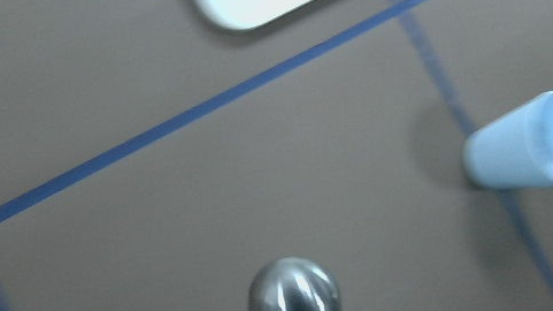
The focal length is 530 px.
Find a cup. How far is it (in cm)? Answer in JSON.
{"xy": [548, 143], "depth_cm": 47.5}
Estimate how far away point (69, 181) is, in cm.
36.6
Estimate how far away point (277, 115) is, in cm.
43.5
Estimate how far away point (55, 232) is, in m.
0.36
